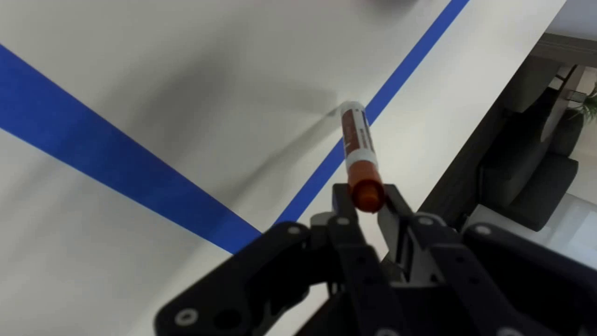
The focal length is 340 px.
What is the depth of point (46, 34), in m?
0.119
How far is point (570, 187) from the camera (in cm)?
277.9
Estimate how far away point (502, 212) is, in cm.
259.8
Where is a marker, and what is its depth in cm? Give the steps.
Location: (357, 136)
Opposite edges: (345, 160), (375, 153)
Size in pixels = sqrt((375 - 345)^2 + (160 - 153)^2) = 31 px
True size: about 1.7 cm
Distance from the camera = focal length * true size / size in pixels = 340 * 1.7 / 31 = 18.6 cm
